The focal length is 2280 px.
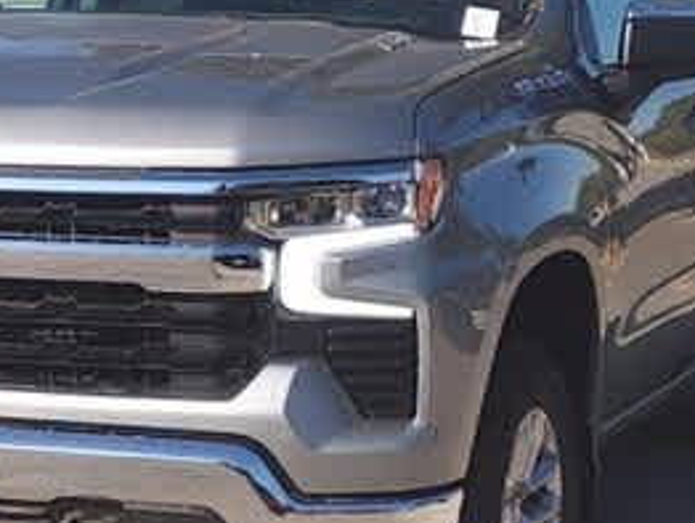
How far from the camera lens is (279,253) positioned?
4.16 meters

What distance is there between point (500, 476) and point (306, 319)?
64 cm

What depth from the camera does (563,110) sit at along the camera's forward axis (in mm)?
5056

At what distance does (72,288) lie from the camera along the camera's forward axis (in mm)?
4178

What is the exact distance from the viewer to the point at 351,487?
4171mm

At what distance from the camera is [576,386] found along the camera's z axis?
519 cm

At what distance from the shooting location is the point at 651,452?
7.73 meters

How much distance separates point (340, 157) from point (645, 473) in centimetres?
345

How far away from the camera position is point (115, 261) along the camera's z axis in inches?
163

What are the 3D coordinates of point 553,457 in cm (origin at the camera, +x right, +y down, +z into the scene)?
(44, 42, 492)

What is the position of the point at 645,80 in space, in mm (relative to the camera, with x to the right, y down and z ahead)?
(715, -433, 5547)

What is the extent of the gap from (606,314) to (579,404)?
0.72 ft

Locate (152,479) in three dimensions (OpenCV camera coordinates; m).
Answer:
(-0.35, 0.39, 4.11)

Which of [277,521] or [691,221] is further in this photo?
[691,221]

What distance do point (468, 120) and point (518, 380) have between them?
55 cm

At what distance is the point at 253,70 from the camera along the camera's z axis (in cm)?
455

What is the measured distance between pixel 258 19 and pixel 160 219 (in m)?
1.26

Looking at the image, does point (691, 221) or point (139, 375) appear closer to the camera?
point (139, 375)

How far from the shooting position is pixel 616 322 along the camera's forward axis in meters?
5.38

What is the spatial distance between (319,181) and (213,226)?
0.21 m
